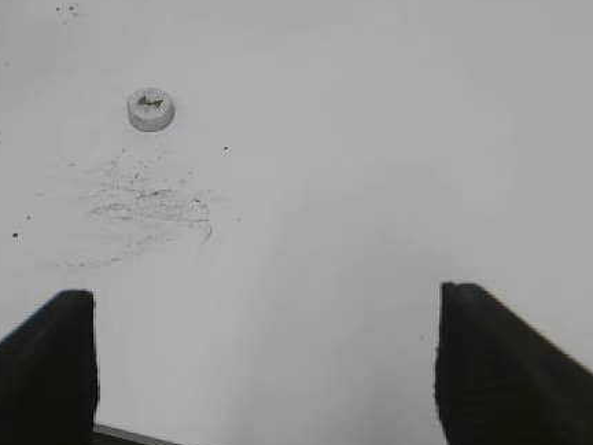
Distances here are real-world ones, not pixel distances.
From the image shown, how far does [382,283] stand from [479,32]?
0.25 m

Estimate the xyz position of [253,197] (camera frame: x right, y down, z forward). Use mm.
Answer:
(-27, -16, 424)

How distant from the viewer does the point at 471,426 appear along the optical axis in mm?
106

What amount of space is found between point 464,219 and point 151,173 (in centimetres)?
20.1

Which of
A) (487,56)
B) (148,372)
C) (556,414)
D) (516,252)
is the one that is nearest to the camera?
(556,414)

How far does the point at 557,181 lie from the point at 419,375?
6.96 inches

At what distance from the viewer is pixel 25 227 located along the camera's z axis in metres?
0.39

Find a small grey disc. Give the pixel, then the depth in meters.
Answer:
(150, 107), 0.441 meters

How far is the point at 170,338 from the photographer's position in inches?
14.46

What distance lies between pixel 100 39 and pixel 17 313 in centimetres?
21.9

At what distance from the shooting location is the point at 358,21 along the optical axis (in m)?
0.53

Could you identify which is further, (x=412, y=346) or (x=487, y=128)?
(x=487, y=128)

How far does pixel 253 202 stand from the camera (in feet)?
1.38

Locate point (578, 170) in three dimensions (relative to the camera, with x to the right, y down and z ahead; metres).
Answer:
(0.192, -0.035, 0.465)

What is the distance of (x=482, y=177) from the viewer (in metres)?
0.45

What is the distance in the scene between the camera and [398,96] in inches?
19.12

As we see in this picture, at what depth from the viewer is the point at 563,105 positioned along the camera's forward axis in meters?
0.50
